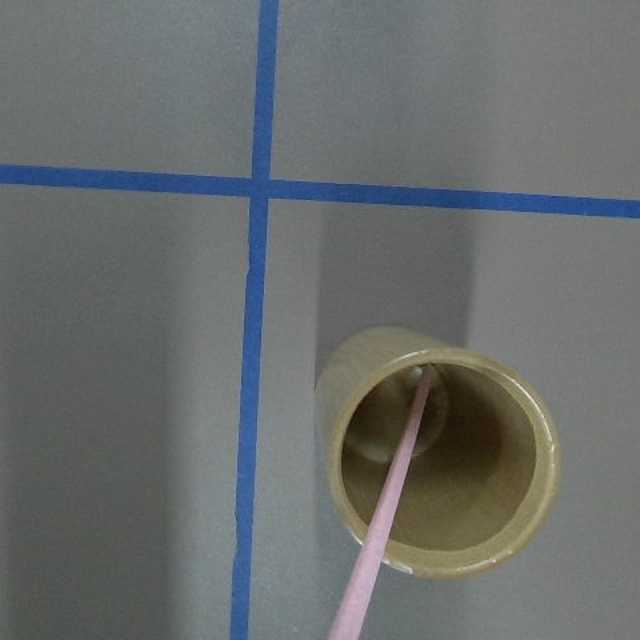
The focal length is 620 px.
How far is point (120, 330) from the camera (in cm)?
33.1
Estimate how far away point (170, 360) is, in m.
0.333
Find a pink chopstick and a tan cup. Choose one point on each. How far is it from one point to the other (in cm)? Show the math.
Pink chopstick: at (346, 620), depth: about 17.2 cm
Tan cup: at (484, 470), depth: about 26.3 cm
Offset in the image plane: about 6.6 cm
Depth offset = 26.3 - 17.2 = 9.1 cm
Distance = sqrt(offset in the image plane^2 + depth offset^2) = sqrt(6.6^2 + 9.1^2) = 11.2 cm
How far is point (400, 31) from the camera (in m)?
0.332
